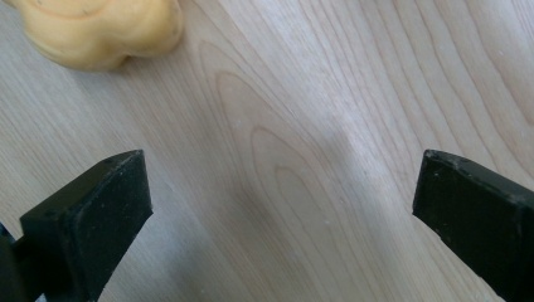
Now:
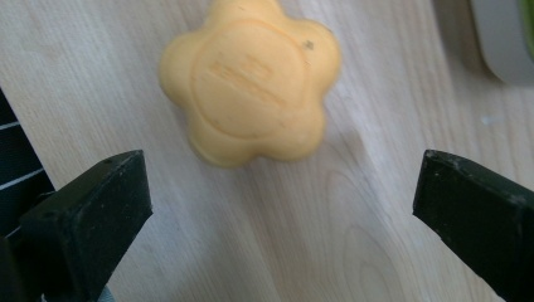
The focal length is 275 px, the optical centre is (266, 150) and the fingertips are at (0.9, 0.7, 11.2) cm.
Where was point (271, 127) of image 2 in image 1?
[99, 0]
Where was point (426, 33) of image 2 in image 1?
out of view
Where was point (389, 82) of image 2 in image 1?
out of view
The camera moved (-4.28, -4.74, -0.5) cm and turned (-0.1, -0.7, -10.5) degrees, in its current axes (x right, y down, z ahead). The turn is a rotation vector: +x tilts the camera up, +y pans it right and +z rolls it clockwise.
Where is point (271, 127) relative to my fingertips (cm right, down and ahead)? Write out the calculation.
In image 1: (99, 0)
Lens distortion: small
With the camera's turn undone = (99, 0) rotated by (0.1, 0.7, 10.5) degrees = (133, -27)
Disparity in y = -27 - 127 = -154 px
Pixels from centre = -27 - 150 = -177 px
Depth = (focal length * move down - pixels from centre * move ahead) / disparity = (275 * (-4.74) - (-177) * (-0.5)) / (-154) = (-1303.5 - 88.5) / (-154) = -1392 / (-154) = 9.0 cm
Right of the camera = (x - centre x) * depth / focal length = (271 - 266) * 9.0 / 275 = 0.2 cm
Down from the camera = (y - centre y) * depth / focal length = (127 - 150) * 9.0 / 275 = -0.8 cm
From the fingertips = (right, down, depth) - fingertips = (0.2, -0.8, 9.0) - (0.9, 0.7, 11.2) = (-0.7, -1.5, -2.2) cm
Between the fingers? no
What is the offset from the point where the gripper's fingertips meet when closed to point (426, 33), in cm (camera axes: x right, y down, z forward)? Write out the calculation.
In image 1: out of view, so can't triangulate
Estimated depth ≈ 12.0 cm
Right of the camera ≈ 7.1 cm
Down from the camera ≈ -5.2 cm
From the fingertips = (right, down, depth) - fingertips = (7.1, -5.2, 12.0) - (0.9, 0.7, 11.2) = (6.2, -5.9, 0.8) cm
Between the fingers? no
